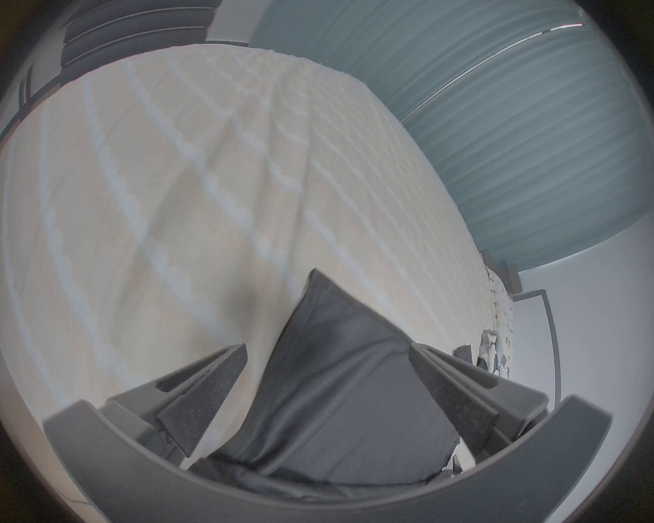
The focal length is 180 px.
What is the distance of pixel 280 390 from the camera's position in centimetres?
12.4

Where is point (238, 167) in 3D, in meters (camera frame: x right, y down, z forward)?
(-0.092, -0.099, 0.162)

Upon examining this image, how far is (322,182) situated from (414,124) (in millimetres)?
1248

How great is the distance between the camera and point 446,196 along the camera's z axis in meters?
0.79

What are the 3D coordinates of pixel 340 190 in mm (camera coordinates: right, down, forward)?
(21, -105, 251)

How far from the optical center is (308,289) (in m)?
0.17

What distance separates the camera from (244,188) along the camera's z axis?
160 mm

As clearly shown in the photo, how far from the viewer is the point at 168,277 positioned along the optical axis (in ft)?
0.34

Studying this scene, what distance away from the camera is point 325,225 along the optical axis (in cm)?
21.3

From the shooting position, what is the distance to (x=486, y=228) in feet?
3.77

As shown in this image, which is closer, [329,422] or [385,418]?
[329,422]

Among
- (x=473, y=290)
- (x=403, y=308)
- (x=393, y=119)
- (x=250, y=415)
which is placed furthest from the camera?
(x=393, y=119)

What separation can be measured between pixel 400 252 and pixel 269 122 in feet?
0.97

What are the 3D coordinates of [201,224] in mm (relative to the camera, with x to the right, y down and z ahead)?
(-106, -32, 129)

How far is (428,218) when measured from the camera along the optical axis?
18.16 inches

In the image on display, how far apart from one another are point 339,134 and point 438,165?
1.16 meters

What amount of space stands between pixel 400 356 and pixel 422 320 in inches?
4.04

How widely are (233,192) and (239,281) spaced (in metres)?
0.09

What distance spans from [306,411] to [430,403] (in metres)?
0.26

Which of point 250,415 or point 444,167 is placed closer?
point 250,415

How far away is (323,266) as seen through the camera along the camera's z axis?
193 mm

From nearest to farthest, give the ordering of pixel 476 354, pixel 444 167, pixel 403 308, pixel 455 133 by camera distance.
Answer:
pixel 403 308 < pixel 476 354 < pixel 455 133 < pixel 444 167

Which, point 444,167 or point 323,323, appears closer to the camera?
point 323,323
